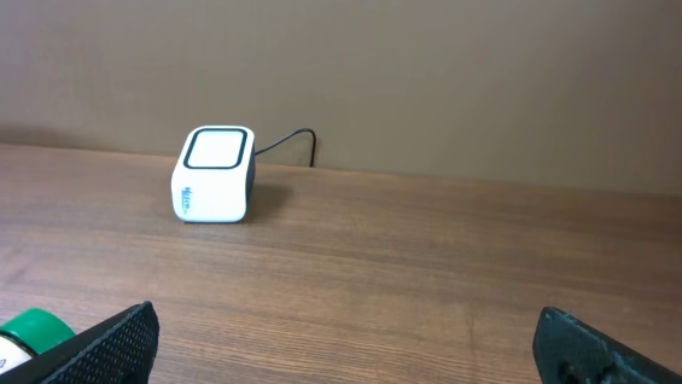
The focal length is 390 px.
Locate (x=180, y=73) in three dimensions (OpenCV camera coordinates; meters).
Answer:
(-0.252, -0.187, 0.612)

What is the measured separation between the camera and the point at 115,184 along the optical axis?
579 millimetres

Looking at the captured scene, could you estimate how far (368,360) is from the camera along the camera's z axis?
1.024 feet

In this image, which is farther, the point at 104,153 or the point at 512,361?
the point at 104,153

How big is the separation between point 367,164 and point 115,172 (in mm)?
400

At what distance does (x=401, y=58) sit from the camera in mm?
550

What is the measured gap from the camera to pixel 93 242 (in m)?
0.45

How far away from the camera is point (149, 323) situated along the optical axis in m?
0.09

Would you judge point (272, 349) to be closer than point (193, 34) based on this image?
Yes

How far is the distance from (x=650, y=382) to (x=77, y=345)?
0.10 m

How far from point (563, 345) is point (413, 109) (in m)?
0.53

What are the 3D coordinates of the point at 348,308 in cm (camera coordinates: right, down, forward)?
(0.7, 10.7, 36.4)

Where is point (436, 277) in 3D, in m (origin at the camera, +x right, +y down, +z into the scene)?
(0.099, 0.088, 0.406)

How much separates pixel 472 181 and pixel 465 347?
33.7 centimetres

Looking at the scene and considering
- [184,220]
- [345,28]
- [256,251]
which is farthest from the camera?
[345,28]

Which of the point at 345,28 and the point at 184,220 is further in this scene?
the point at 345,28

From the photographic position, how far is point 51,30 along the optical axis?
0.61 meters

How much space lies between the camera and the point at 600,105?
53.9 centimetres

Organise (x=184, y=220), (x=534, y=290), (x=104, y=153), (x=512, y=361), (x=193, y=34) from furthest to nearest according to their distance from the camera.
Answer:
(x=104, y=153) → (x=193, y=34) → (x=184, y=220) → (x=534, y=290) → (x=512, y=361)

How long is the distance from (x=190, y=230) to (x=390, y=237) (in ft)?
0.79

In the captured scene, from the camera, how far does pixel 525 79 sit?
53.7 centimetres

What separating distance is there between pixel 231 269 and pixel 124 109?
417mm

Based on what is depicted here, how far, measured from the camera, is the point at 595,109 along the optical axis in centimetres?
54.2
